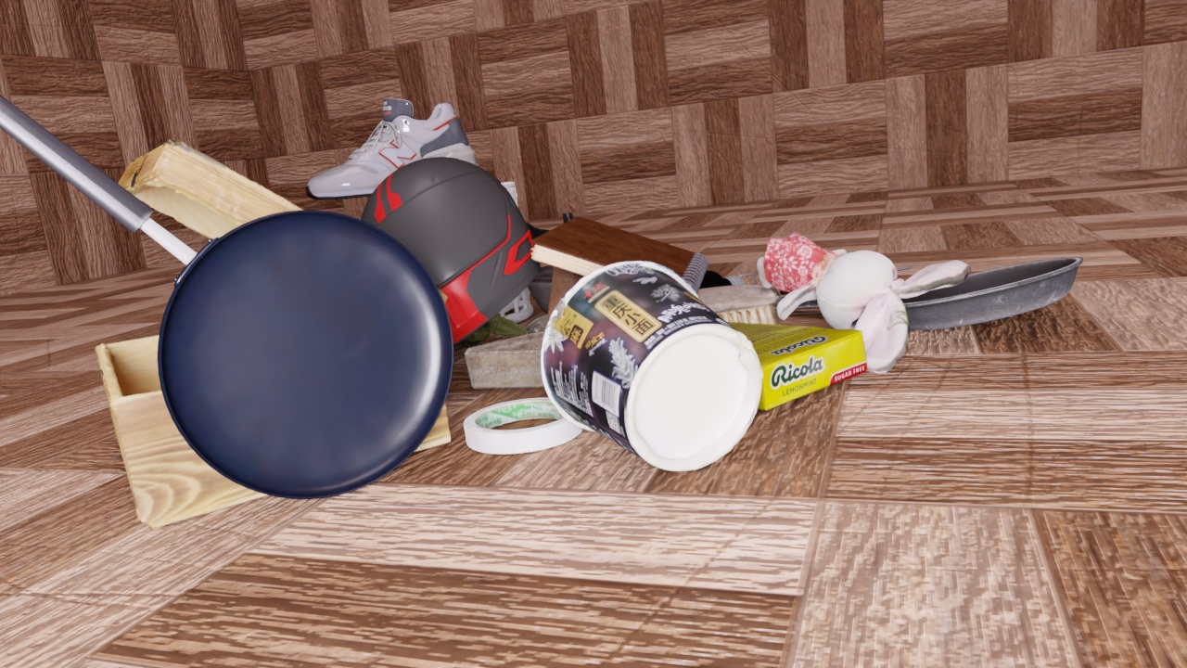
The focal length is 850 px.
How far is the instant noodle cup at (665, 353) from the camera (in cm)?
59.8
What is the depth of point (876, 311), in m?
0.775
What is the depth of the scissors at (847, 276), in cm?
102.7
